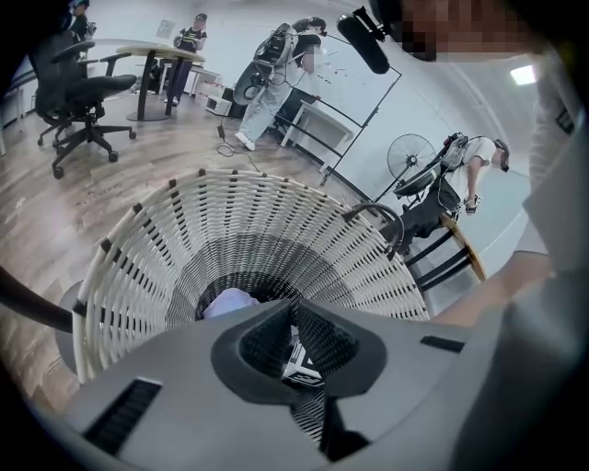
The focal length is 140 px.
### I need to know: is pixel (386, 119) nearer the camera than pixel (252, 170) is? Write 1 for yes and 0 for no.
0

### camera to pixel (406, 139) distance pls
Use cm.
Around 148cm

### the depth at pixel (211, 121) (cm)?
Around 138cm

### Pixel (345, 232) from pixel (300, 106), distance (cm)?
Around 247cm

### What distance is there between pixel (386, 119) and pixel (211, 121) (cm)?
Around 259cm

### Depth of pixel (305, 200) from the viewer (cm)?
Around 25cm

